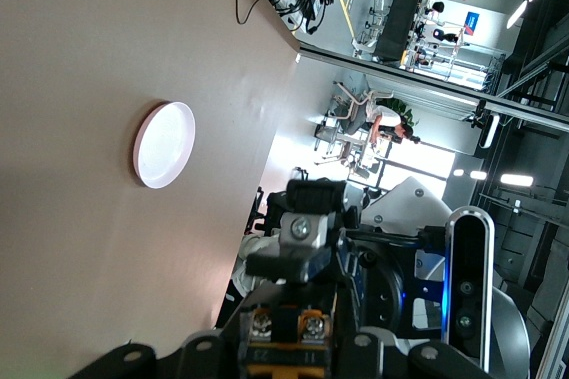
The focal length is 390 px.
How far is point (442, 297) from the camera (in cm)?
21.2
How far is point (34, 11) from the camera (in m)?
0.468
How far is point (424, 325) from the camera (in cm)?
22.6
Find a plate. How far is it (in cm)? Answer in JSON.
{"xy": [165, 138], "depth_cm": 80.7}
